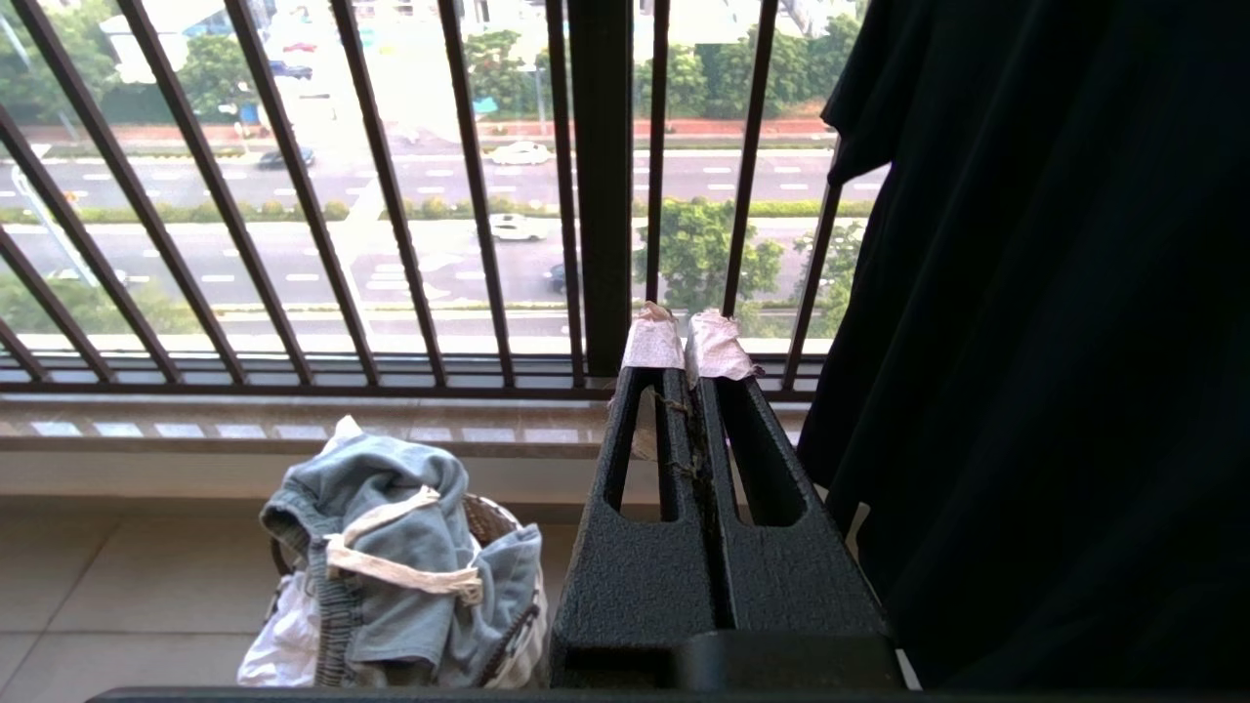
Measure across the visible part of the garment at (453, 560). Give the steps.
Real size ≈ 29.4 cm
Edge pixels: (307, 559), (539, 562)
Size in pixels = √((539 - 307)² + (562 - 559)²) = 232 px
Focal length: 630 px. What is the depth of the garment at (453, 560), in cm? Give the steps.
Depth = focal length · real size / size in pixels = 630 · 29.4 / 232 = 79.8 cm
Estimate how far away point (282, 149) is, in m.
0.875
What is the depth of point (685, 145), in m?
0.880
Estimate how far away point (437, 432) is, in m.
1.178
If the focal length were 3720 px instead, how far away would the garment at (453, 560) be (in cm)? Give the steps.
Depth = focal length · real size / size in pixels = 3720 · 29.4 / 232 = 471.4 cm
